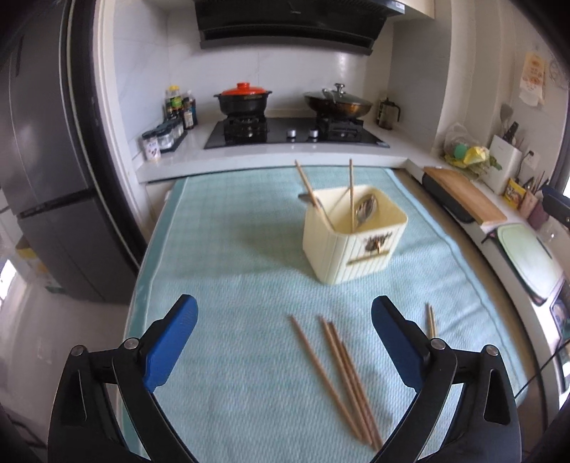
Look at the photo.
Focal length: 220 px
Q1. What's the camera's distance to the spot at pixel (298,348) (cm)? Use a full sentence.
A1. The camera sees the spot at pixel (298,348) at a depth of 31.3 cm.

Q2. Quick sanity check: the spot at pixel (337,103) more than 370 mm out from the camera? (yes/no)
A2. yes

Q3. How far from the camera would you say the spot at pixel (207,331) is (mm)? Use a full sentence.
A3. The distance between the lens and the spot at pixel (207,331) is 327 mm.

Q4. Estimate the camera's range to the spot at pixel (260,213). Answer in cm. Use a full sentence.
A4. From the lens, the spot at pixel (260,213) is about 55.6 cm away.

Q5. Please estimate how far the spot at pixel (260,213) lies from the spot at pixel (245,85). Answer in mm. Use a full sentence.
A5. Between the spot at pixel (260,213) and the spot at pixel (245,85), the distance is 626 mm.

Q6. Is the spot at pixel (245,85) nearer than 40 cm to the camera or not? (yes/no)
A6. no

